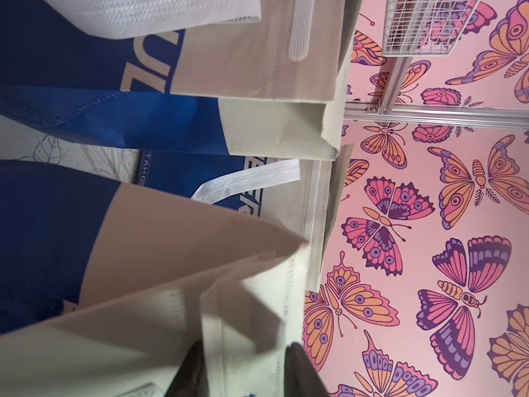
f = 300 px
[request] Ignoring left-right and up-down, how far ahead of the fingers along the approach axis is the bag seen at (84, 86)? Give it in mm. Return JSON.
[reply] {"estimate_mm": 120}
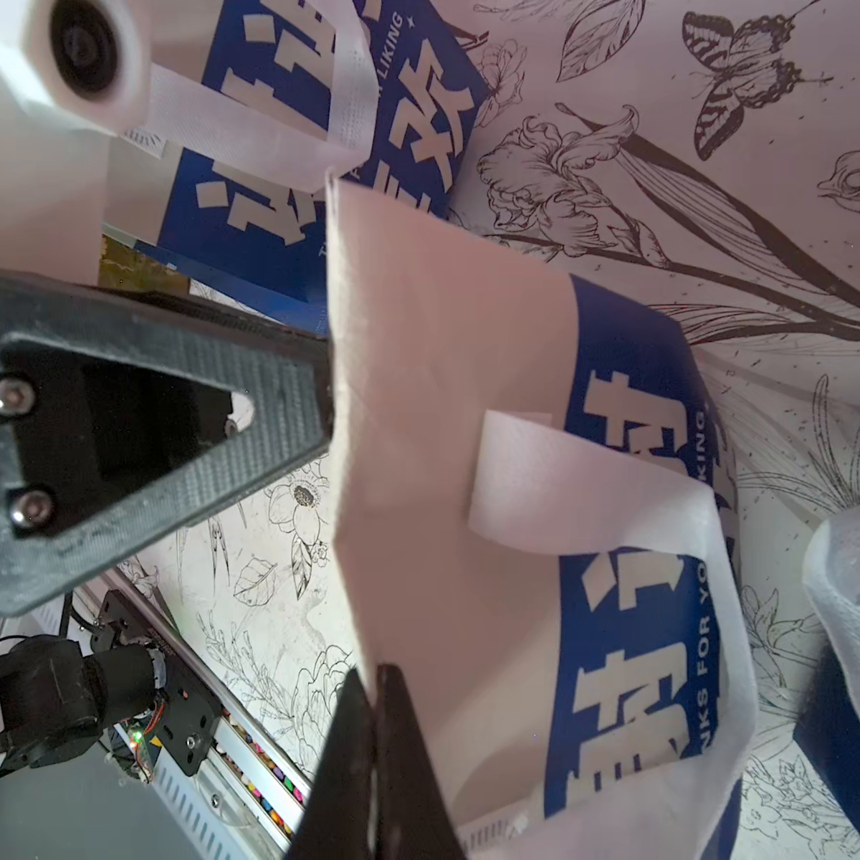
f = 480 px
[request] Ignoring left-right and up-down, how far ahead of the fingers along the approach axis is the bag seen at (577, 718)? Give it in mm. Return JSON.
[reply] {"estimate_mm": 28}
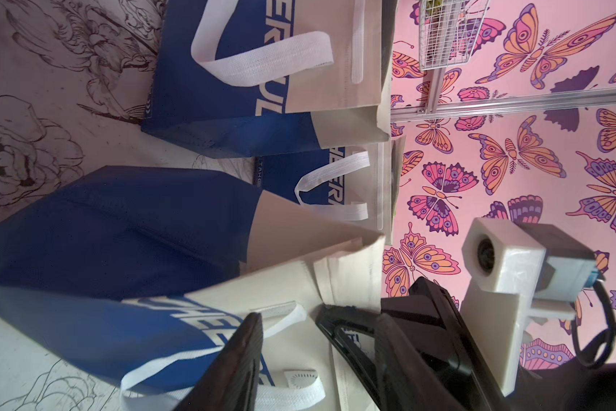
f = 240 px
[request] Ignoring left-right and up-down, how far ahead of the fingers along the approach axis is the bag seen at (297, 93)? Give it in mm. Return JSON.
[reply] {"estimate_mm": 174}
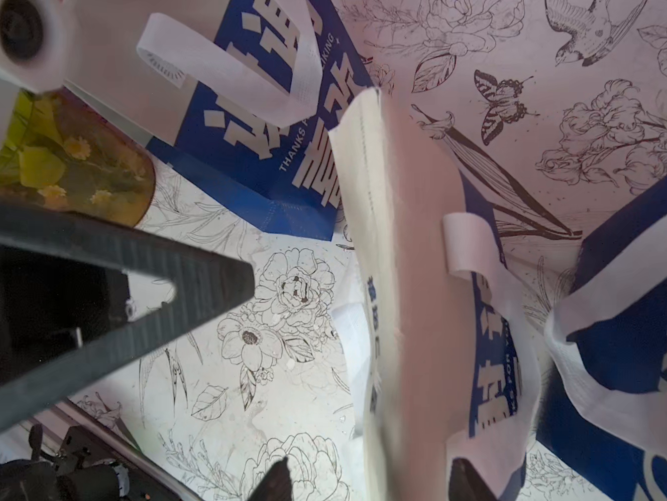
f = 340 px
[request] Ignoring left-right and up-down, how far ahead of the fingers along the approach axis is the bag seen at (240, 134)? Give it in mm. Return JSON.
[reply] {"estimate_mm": 236}
